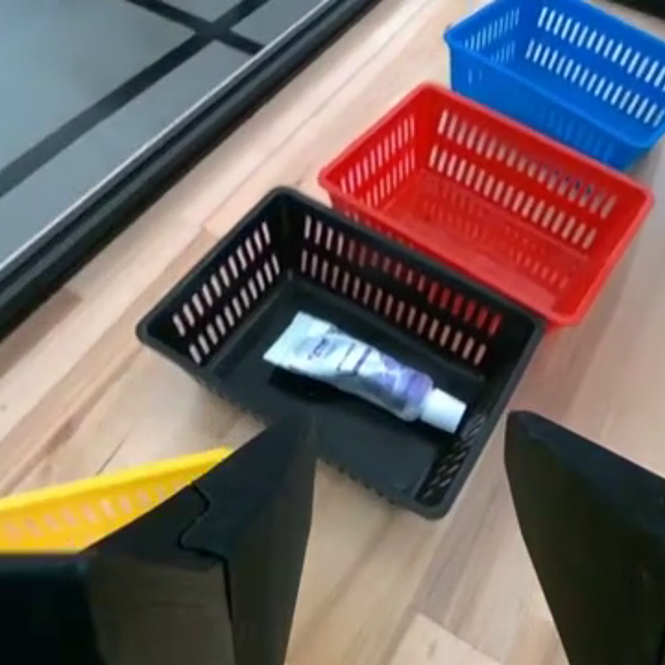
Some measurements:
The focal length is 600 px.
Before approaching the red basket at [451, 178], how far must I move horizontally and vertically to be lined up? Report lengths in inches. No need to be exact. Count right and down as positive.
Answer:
[+2, -1]
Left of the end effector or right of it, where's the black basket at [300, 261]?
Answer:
left
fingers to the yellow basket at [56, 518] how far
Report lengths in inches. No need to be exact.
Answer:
7
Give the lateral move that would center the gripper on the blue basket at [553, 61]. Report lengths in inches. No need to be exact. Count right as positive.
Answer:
+5
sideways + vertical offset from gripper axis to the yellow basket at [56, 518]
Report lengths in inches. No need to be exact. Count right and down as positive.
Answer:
[-5, +3]
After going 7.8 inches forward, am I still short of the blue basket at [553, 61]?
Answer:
yes
